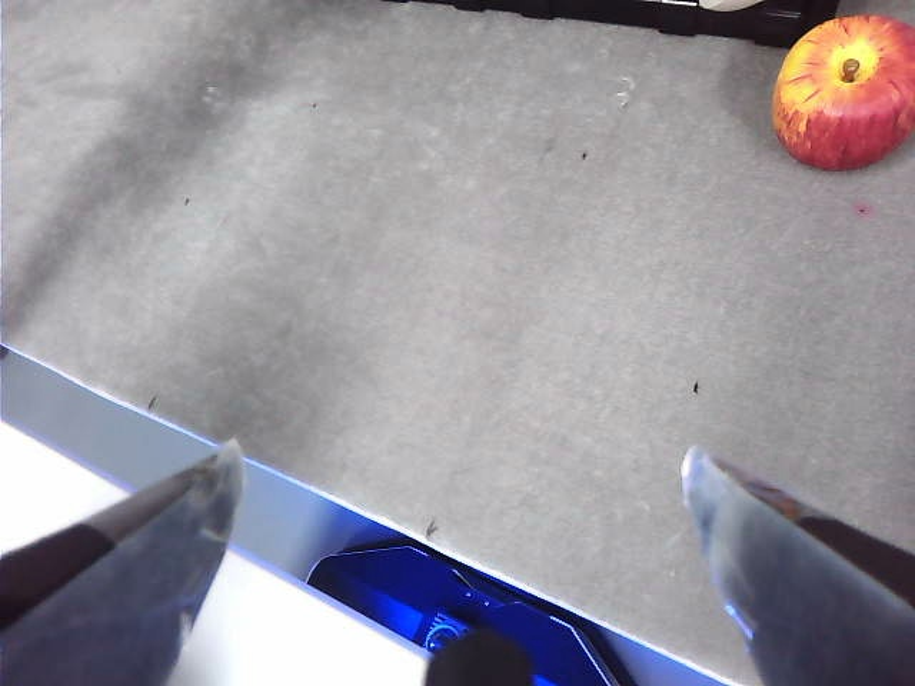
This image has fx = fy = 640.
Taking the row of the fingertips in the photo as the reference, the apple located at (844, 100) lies above it.
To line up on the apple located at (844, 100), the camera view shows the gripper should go up.
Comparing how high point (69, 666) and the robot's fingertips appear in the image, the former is lower.
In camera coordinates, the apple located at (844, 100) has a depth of 331 mm.
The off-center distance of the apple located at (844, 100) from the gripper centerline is 192 mm to the right.
